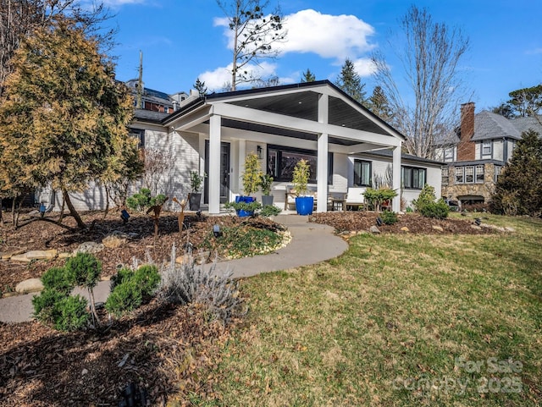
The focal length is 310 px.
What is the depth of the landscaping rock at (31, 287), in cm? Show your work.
Opposite edges: (15, 288), (43, 285)
Physical size ≈ 36.4 cm
Size in pixels = sqrt((43 - 15)^2 + (288 - 285)^2) = 28 px
Distance from the camera = focal length * physical size / size in pixels = 310 * 36.4 / 28 = 403.0 cm
